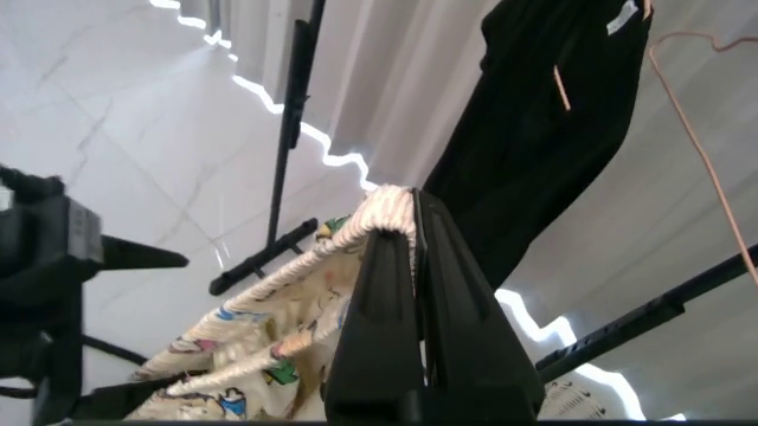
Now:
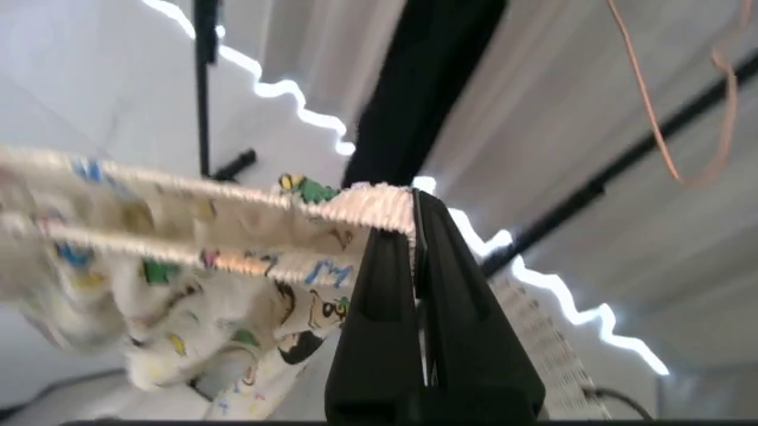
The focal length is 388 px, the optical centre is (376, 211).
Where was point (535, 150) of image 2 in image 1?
[599, 240]
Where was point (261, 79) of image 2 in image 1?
[329, 151]
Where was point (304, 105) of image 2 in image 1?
[367, 177]
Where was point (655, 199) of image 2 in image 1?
[738, 304]
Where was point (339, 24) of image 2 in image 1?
[407, 107]
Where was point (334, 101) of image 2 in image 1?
[396, 175]
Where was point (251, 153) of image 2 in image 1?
[314, 221]
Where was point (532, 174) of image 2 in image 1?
[595, 263]
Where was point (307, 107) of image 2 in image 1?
[369, 178]
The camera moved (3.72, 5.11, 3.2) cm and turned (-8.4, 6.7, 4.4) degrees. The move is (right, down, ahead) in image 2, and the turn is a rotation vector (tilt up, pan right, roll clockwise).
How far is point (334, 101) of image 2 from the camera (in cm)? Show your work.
In image 1: (396, 175)
Lens distortion: small
With the camera's turn undone = (396, 175) rotated by (8.4, -6.7, -4.4) degrees = (345, 117)
Shift in y = 117 - 101 = 16 px
Pixels from centre = 117 - 211 = -94 px
Depth = (focal length · move down - pixels from centre · move ahead) / shift = (388 · 5.11 - (-94) · 3.2) / 16 = (1982.68 - (-300.8)) / 16 = 2283.48 / 16 = 142.7 cm
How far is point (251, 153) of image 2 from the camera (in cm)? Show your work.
In image 1: (314, 221)
Lens distortion: small
With the camera's turn undone = (314, 221) rotated by (8.4, -6.7, -4.4) degrees = (265, 170)
Shift in y = 170 - 153 = 17 px
Pixels from centre = 170 - 211 = -41 px
Depth = (focal length · move down - pixels from centre · move ahead) / shift = (388 · 5.11 - (-41) · 3.2) / 17 = (1982.68 - (-131.2)) / 17 = 2113.88 / 17 = 124.3 cm
